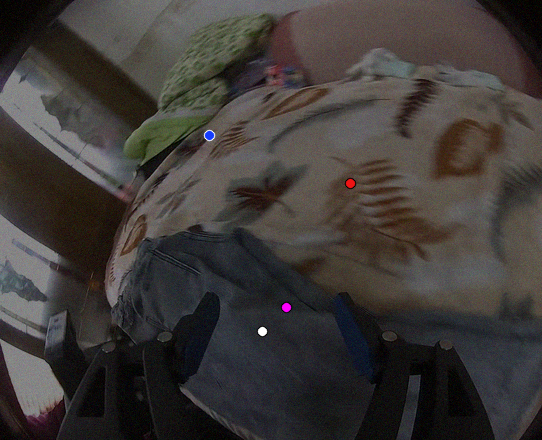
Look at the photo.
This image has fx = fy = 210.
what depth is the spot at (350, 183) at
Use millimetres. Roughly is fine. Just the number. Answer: 248
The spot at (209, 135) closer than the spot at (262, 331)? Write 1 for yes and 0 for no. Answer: 0
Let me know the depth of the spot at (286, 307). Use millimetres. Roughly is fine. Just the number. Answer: 195
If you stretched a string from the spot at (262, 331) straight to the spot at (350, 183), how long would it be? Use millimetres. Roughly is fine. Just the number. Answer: 203
